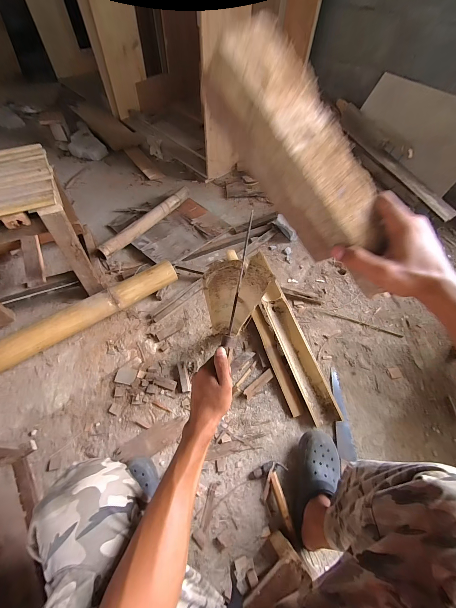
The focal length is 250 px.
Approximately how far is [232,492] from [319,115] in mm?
871

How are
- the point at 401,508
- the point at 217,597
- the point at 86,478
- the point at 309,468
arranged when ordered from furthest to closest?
1. the point at 309,468
2. the point at 217,597
3. the point at 401,508
4. the point at 86,478

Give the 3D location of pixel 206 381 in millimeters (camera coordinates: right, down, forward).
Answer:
(-36, 126, 404)

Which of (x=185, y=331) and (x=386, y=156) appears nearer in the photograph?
(x=185, y=331)

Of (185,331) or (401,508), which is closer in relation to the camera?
(401,508)

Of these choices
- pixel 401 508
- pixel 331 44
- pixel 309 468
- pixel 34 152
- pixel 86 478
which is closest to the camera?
pixel 86 478

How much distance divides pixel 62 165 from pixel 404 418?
2.08m

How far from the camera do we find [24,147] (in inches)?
33.17

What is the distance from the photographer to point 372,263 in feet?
0.88

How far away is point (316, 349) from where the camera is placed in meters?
0.93

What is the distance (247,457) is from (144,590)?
548 millimetres

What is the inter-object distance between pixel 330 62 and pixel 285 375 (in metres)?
1.58

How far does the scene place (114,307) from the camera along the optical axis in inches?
35.16

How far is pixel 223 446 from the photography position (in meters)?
0.77

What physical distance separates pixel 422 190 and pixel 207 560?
5.266 feet

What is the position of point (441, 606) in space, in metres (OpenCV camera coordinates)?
(0.245, 0.347, 0.284)

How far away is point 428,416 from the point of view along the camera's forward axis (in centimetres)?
83.1

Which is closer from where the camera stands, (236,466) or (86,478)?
(86,478)

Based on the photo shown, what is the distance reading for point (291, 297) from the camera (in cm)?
102.4

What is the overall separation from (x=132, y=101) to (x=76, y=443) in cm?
204.2

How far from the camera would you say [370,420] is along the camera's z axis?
2.692 feet

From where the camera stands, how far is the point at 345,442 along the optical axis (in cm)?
78.4

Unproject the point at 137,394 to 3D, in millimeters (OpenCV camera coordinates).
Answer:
(-305, 304, 835)
